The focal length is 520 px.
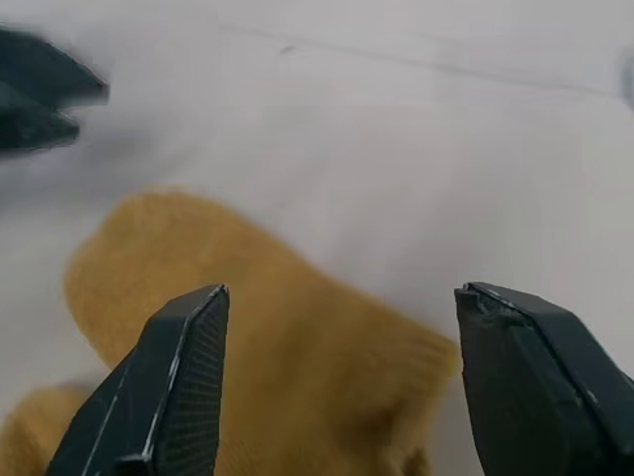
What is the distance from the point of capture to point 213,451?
81 mm

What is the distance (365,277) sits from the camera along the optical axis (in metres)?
0.178

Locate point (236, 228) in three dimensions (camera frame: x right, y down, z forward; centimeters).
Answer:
(-3.1, -0.3, 19.6)

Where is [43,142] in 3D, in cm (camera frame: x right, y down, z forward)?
(-9.8, -3.4, 18.1)

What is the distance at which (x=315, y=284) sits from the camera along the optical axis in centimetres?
17.6

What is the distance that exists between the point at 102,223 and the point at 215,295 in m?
0.129

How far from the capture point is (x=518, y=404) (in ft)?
0.233

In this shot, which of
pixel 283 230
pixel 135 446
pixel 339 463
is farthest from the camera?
pixel 283 230

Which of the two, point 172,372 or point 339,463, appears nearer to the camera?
point 172,372

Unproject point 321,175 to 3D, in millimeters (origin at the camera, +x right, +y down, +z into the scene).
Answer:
(2, -26, 215)

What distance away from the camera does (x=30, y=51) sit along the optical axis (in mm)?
177

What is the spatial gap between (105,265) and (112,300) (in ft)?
0.057

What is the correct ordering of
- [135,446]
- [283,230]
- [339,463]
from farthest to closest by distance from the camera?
[283,230] → [339,463] → [135,446]

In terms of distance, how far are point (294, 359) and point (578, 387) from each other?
103mm

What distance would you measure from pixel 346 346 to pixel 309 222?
57 mm

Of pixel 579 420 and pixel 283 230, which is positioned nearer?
pixel 579 420

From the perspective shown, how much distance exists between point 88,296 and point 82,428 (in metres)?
0.132

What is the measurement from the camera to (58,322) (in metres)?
0.175

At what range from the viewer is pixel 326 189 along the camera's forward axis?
0.209 meters

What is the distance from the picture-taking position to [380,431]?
135 millimetres

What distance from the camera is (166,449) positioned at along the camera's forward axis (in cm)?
6.1

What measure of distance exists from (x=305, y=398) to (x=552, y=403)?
9.2 centimetres

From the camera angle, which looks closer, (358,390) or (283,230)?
(358,390)
